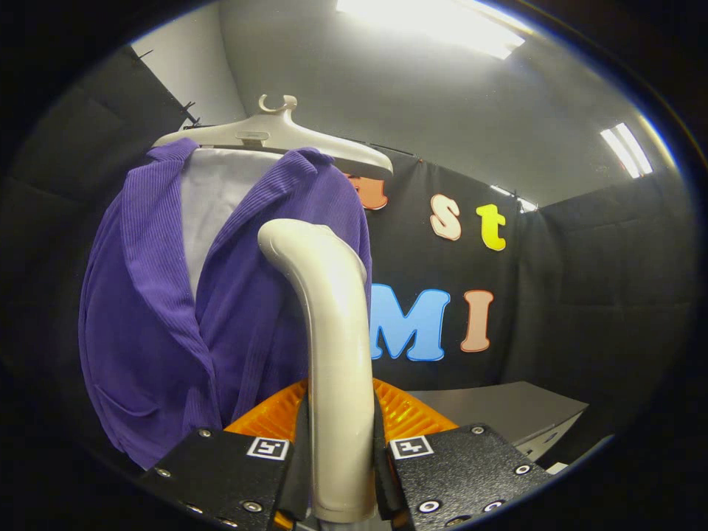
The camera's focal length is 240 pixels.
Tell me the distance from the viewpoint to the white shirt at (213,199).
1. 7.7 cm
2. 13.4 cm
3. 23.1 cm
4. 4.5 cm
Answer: 3.
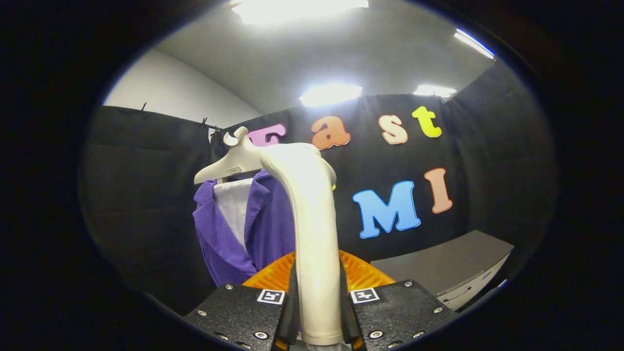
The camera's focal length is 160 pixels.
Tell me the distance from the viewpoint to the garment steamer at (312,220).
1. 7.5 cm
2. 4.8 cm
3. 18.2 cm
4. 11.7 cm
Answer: 4.
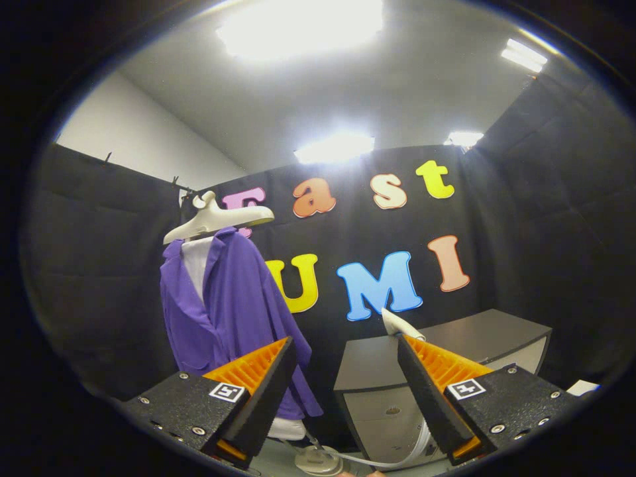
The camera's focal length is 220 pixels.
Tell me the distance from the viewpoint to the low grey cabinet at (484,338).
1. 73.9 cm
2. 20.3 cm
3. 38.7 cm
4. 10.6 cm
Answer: 3.
